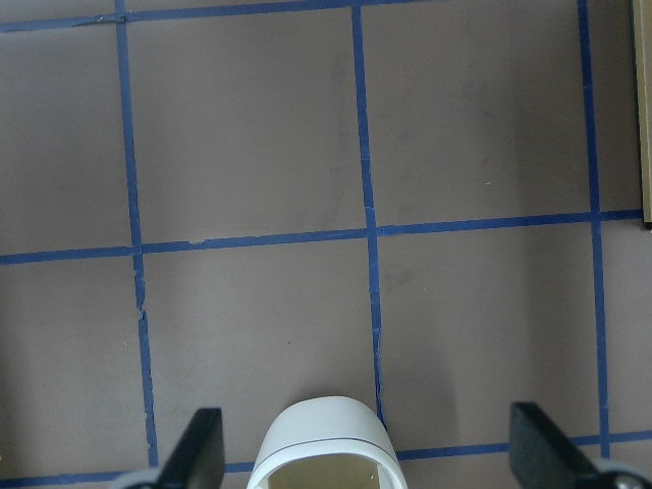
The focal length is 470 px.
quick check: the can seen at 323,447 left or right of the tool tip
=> Left.
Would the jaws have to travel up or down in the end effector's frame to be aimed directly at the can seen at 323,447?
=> Down.
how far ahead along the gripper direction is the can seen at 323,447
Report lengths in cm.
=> 20.5 cm.
